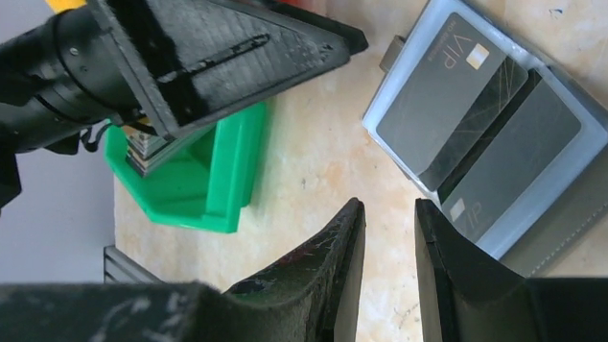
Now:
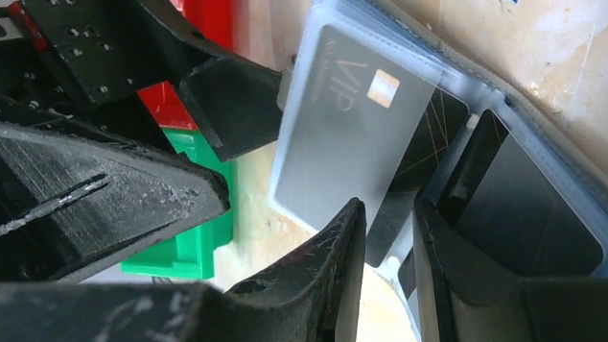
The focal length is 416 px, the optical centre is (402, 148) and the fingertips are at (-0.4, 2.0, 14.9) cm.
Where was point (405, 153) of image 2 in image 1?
[475, 101]
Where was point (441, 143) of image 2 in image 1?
[505, 96]
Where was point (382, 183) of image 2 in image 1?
[455, 121]
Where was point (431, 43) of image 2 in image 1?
[505, 32]
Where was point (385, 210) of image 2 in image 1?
[452, 143]
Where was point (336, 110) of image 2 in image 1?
[442, 67]
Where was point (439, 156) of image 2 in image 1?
[502, 105]
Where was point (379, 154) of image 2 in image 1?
[458, 103]
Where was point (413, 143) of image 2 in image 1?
[484, 95]
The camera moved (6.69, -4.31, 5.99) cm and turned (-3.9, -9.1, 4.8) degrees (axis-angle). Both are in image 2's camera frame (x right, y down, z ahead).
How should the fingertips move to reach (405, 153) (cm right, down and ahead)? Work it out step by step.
In image 1: (475, 101)
Lens distortion: small
With the camera's turn undone = (475, 101) rotated by (3.9, 9.1, -4.8) degrees = (541, 60)
Disparity in x = 541 - 405 = 136 px
Pixels from centre = 541 - 402 = 139 px
Depth = (focal length · move right - pixels from centre · move ahead) / disparity = (416 · 6.69 - 139 · 5.99) / 136 = (2783.04 - 832.61) / 136 = 1950.43 / 136 = 14.3 cm
Right of the camera = (x - centre x) · depth / focal length = (405 - 402) · 14.3 / 416 = 0.1 cm
Down from the camera = (y - centre y) · depth / focal length = (153 - 148) · 14.3 / 416 = 0.2 cm
From the fingertips = (right, down, depth) - fingertips = (0.1, 0.2, 14.3) - (-0.4, 2.0, 14.9) = (0.5, -1.8, -0.6) cm
Between the fingers? maybe
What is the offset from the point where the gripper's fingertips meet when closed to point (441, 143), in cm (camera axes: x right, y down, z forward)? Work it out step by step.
In image 1: (505, 96)
Lens distortion: small
With the camera's turn undone = (505, 96) rotated by (3.9, 9.1, -4.8) degrees = (574, 51)
Disparity in x = 574 - 441 = 133 px
Pixels from centre = 574 - 402 = 172 px
Depth = (focal length · move right - pixels from centre · move ahead) / disparity = (416 · 6.69 - 172 · 5.99) / 133 = (2783.04 - 1030.28) / 133 = 1752.76 / 133 = 13.2 cm
Right of the camera = (x - centre x) · depth / focal length = (441 - 402) · 13.2 / 416 = 1.2 cm
Down from the camera = (y - centre y) · depth / focal length = (143 - 148) · 13.2 / 416 = -0.2 cm
From the fingertips = (right, down, depth) - fingertips = (1.2, -0.2, 13.2) - (-0.4, 2.0, 14.9) = (1.6, -2.2, -1.7) cm
Between the fingers? no
